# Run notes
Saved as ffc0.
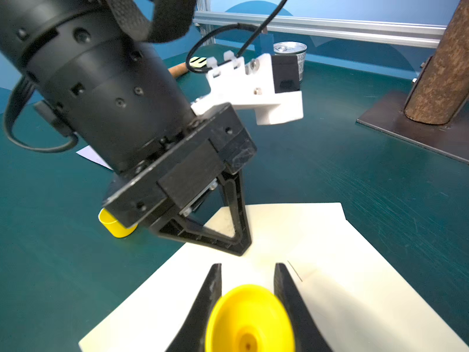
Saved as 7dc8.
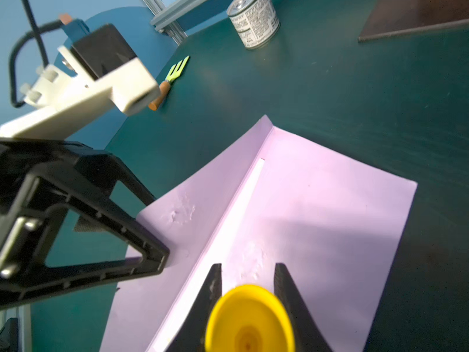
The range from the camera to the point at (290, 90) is 25.1 centimeters.
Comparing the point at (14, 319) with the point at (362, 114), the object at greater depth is the point at (14, 319).
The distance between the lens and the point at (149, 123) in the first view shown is 10.3 centimeters.
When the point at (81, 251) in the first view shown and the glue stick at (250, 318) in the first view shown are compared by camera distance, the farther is the point at (81, 251) in the first view shown.
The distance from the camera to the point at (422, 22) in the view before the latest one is 37.3 centimeters.
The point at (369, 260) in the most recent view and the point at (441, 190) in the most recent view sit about 6.3 centimeters from each other.
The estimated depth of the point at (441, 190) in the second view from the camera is 12.5 centimeters.
